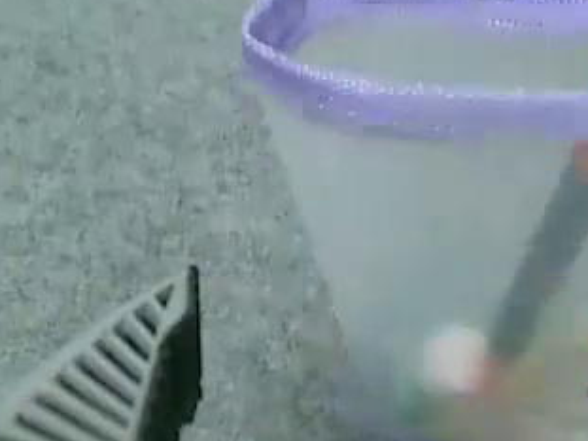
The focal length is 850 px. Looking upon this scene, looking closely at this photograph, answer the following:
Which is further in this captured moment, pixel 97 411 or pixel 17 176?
pixel 17 176

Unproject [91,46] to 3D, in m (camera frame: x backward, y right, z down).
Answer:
(-0.443, -0.107, -0.092)

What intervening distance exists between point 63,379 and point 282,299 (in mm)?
289

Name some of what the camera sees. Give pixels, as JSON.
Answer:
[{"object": "transparent purple-rimmed pouch", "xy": [500, 269]}]

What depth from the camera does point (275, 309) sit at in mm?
387

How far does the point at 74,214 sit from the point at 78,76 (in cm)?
8.2

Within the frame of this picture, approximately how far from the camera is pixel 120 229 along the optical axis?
0.393 meters

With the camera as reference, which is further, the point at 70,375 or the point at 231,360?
the point at 231,360

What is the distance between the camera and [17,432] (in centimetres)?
9.3

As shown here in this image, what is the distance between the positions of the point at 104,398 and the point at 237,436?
26.6cm

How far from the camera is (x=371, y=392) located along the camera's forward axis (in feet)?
1.234

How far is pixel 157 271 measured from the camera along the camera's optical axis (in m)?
0.386

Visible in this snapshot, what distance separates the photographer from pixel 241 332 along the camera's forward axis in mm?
379

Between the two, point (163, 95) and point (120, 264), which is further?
point (163, 95)

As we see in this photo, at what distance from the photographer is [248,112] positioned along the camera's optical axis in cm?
43.8

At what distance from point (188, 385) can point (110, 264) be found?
273 millimetres

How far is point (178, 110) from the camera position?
16.99 inches

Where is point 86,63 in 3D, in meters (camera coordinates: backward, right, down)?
(-0.437, -0.108, -0.082)
